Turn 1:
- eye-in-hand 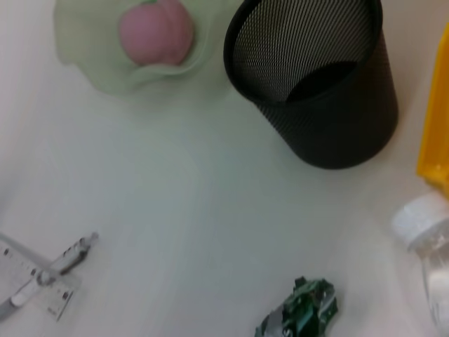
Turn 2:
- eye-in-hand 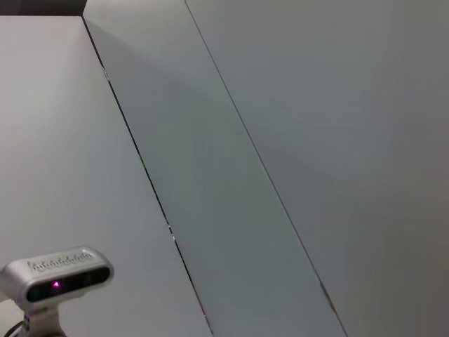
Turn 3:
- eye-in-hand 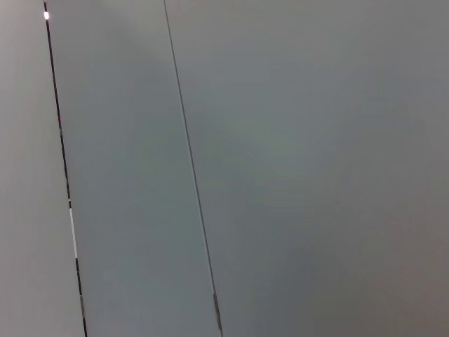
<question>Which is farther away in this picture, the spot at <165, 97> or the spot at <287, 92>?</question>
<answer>spot at <165, 97></answer>
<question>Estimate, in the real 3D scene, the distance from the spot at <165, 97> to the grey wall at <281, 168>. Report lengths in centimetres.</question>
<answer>25.1</answer>
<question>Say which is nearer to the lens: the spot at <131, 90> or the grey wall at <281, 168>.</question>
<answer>grey wall at <281, 168></answer>
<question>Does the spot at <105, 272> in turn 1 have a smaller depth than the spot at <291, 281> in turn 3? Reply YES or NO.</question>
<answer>YES</answer>
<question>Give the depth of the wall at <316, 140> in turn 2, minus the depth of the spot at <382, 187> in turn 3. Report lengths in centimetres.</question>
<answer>21.5</answer>
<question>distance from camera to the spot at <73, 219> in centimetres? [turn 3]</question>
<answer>88.6</answer>
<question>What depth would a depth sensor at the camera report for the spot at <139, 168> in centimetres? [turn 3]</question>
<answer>71.0</answer>
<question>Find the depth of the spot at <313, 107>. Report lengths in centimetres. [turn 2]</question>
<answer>61.8</answer>
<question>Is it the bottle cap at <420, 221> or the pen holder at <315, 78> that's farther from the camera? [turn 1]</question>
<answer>pen holder</answer>
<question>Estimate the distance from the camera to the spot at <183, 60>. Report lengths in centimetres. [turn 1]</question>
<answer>37.8</answer>
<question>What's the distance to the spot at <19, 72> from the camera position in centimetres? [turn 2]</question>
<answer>102.9</answer>
